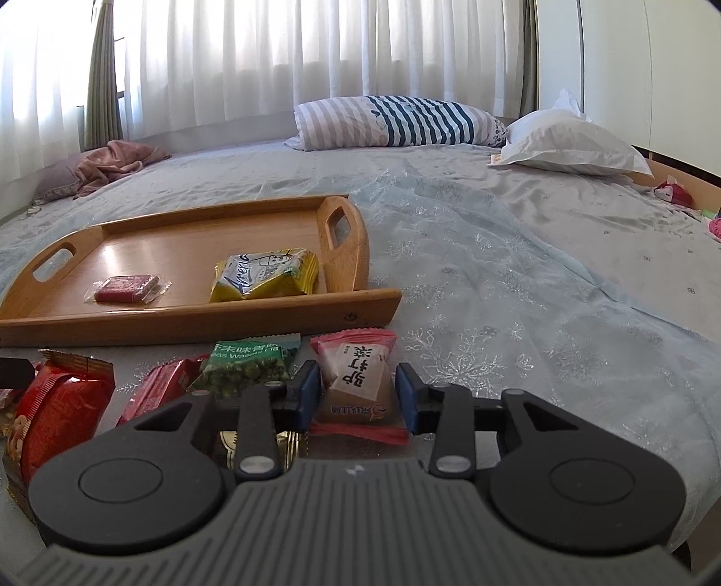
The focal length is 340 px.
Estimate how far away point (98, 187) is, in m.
0.831
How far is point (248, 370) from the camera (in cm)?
14.3
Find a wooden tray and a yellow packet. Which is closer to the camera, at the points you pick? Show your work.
Wooden tray: pixel (181, 247), depth ≈ 31.6 cm
Yellow packet: pixel (279, 273), depth ≈ 21.9 cm
Depths: 21.9 < 31.6
Closer to the camera: yellow packet
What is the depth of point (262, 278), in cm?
22.1
